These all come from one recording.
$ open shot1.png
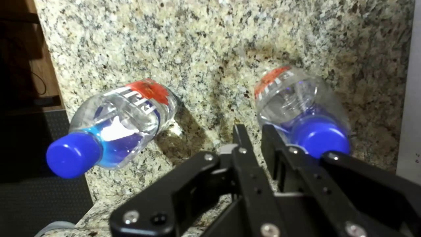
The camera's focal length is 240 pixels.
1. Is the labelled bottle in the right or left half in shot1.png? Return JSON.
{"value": "left"}
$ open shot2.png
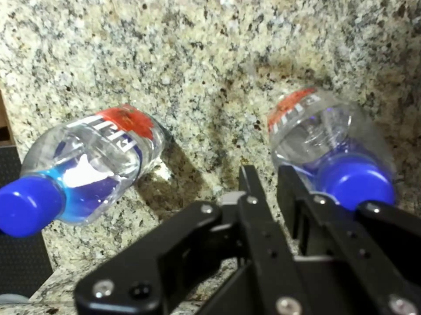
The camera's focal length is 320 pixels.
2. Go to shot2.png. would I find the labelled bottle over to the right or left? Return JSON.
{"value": "left"}
